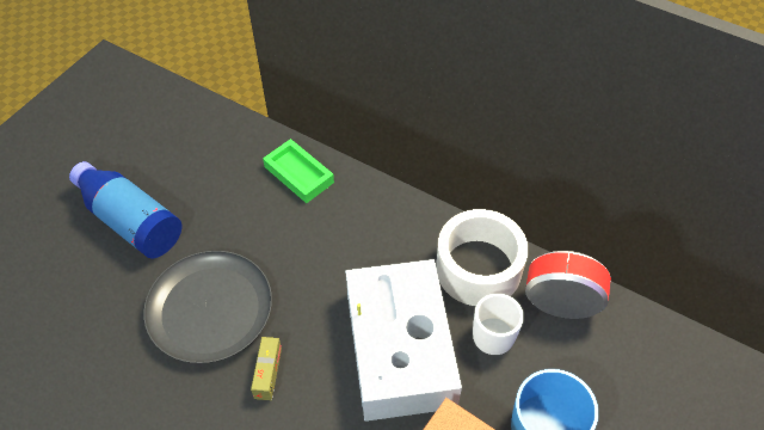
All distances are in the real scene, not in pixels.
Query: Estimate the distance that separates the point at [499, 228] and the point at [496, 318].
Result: about 10.1 centimetres
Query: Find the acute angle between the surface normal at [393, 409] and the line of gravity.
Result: about 90 degrees
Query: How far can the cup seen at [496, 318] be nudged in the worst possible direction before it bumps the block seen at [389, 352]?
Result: about 3.0 centimetres
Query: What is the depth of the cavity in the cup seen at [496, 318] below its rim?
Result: about 4.5 centimetres
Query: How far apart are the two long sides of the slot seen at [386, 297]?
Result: about 1.4 centimetres
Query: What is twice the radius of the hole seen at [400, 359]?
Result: about 1.9 centimetres
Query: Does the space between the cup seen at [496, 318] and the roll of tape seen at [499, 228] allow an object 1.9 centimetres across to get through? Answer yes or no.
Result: no
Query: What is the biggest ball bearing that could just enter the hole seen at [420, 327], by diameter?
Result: about 2.8 centimetres
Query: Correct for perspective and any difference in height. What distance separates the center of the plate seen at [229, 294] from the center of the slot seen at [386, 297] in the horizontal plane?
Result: about 19.4 centimetres
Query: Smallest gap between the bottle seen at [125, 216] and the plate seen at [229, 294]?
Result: about 2.7 centimetres
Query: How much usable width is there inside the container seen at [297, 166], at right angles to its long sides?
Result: about 3.1 centimetres
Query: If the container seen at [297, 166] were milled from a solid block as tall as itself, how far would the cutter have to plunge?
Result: about 1.0 centimetres
